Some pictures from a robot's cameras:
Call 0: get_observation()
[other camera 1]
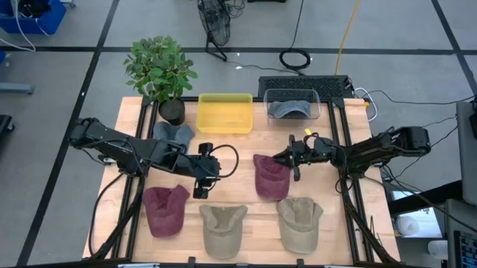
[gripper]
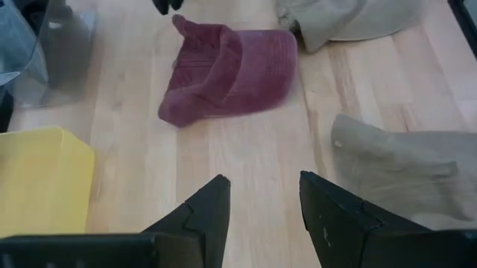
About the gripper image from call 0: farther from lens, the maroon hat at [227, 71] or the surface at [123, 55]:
surface at [123, 55]
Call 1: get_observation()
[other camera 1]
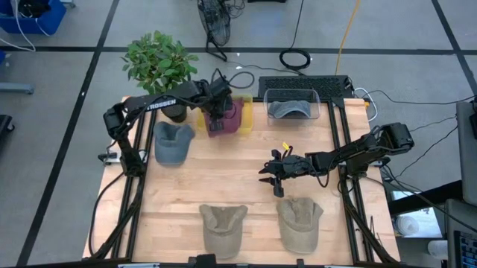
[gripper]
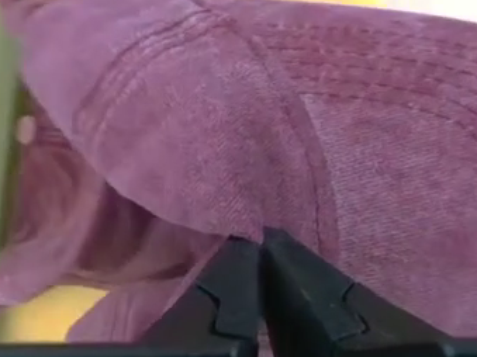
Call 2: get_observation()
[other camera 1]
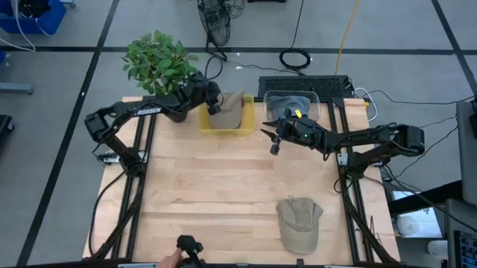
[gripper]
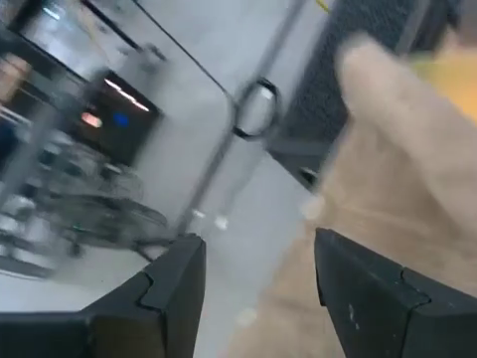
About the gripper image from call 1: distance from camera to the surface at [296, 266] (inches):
3.3
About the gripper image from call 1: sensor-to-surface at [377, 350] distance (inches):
1.9
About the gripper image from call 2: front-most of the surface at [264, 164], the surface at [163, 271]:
surface at [163, 271]
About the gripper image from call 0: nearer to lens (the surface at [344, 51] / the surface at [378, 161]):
surface at [378, 161]
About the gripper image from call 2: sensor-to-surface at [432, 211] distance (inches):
5.3
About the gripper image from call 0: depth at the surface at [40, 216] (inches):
13.4
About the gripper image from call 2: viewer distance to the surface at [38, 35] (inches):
89.6
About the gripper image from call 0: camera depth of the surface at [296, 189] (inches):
11.8
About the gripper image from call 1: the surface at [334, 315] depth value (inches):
2.6
